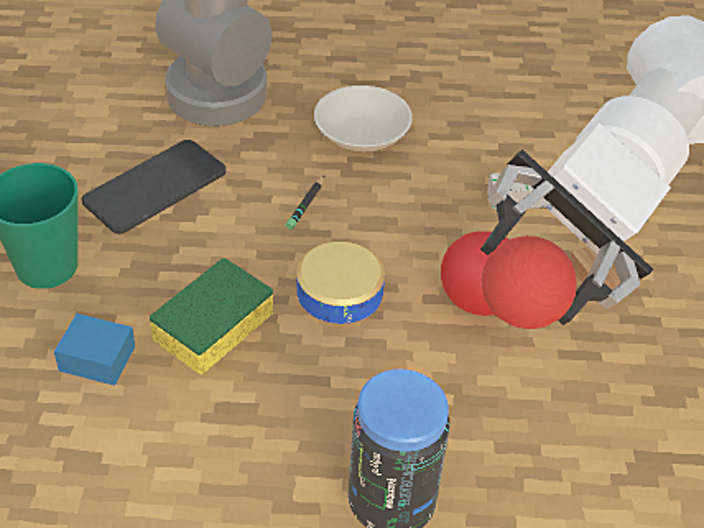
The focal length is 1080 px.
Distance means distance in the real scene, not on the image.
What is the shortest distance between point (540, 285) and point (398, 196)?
500 millimetres

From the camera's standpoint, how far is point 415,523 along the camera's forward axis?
2.883ft

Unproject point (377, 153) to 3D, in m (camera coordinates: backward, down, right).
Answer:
(-1.221, -0.125, 0.029)

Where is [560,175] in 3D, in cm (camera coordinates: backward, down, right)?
(-74.2, -6.1, 14.1)

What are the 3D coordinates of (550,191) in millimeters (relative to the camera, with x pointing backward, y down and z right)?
(-750, -50, 136)

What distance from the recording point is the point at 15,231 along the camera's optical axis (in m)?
0.983

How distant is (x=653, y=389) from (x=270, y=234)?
0.404 metres

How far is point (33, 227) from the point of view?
0.981 metres

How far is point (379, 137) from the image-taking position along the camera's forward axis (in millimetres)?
1235

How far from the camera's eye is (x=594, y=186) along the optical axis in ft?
2.414

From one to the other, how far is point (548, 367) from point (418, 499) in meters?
0.229

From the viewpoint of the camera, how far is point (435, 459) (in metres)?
0.823

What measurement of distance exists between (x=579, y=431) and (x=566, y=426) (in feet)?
0.039

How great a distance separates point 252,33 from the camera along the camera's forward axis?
1189 mm

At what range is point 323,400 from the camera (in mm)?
981

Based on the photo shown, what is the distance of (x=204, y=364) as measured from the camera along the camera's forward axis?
98.6 cm
